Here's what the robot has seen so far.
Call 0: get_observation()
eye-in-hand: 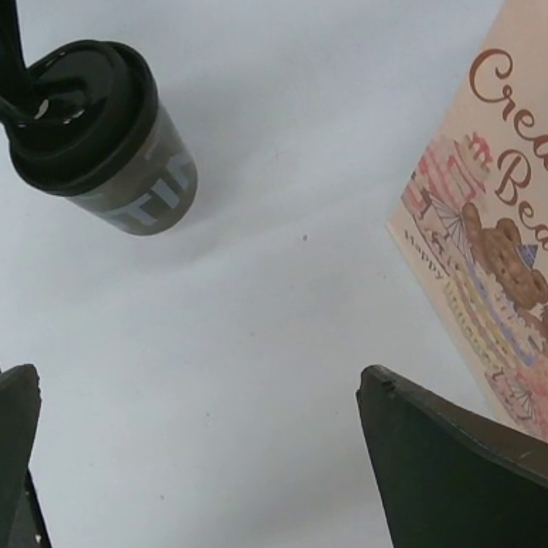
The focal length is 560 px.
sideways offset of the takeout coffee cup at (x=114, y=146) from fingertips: left by 4.2 cm
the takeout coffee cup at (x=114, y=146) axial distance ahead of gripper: 15.3 cm
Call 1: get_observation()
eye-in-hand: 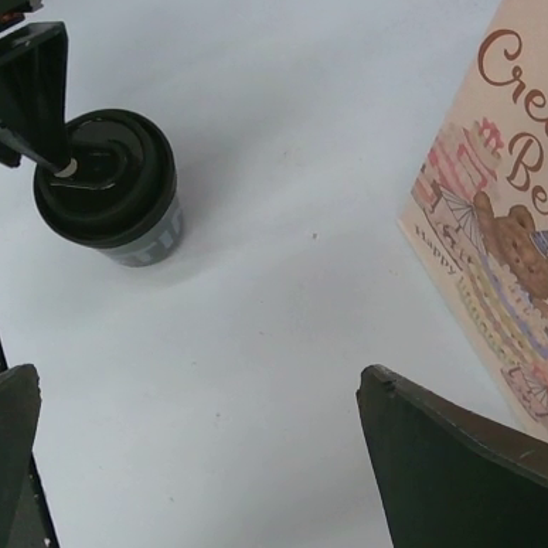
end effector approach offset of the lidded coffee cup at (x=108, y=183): 17.7 cm
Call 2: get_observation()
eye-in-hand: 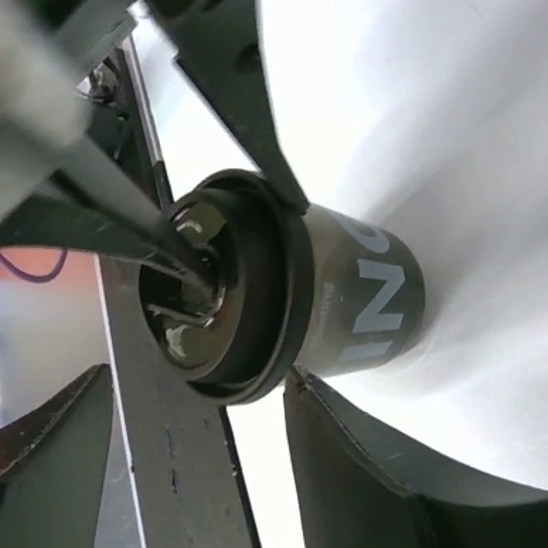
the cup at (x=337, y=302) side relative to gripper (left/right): right
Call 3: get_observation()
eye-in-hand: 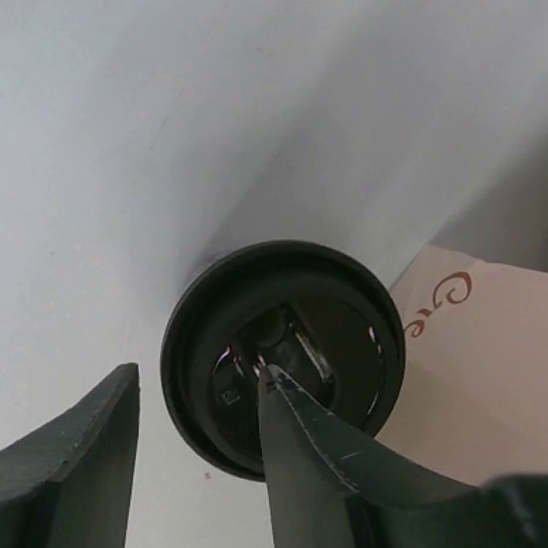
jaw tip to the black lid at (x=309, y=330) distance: 5.1 cm
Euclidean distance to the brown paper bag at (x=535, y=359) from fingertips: 12.2 cm
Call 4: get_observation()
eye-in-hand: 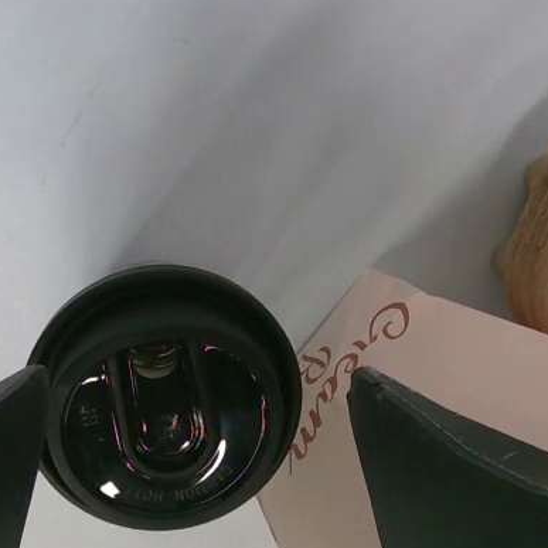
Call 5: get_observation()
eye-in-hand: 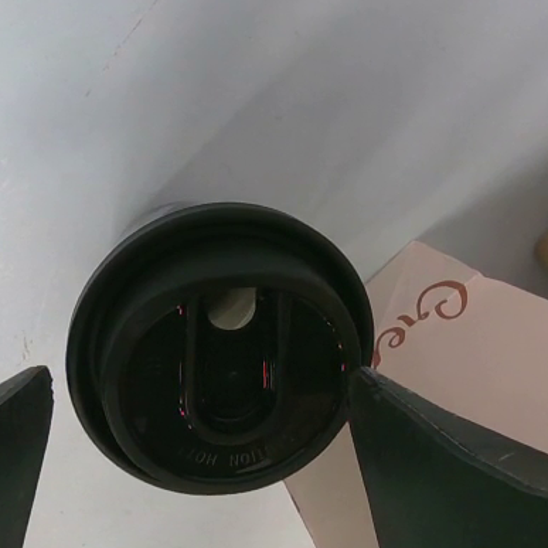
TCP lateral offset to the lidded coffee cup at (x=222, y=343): right by 0.7 cm
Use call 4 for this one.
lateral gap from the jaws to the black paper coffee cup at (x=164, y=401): left by 1.0 cm
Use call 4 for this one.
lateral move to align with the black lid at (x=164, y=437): left by 1.0 cm
